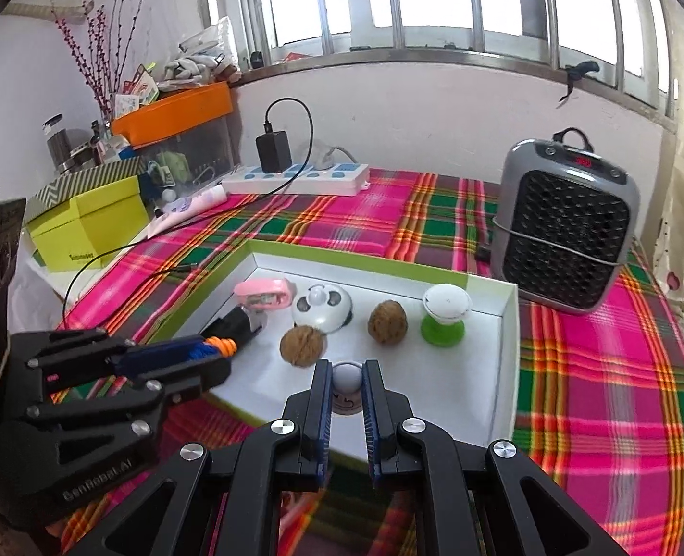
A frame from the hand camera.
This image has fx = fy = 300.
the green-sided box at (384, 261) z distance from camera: 0.224 m.
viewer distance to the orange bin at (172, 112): 0.407 m.
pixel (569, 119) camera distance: 0.336 m.
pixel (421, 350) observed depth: 0.196 m.
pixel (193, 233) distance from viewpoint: 0.385 m.
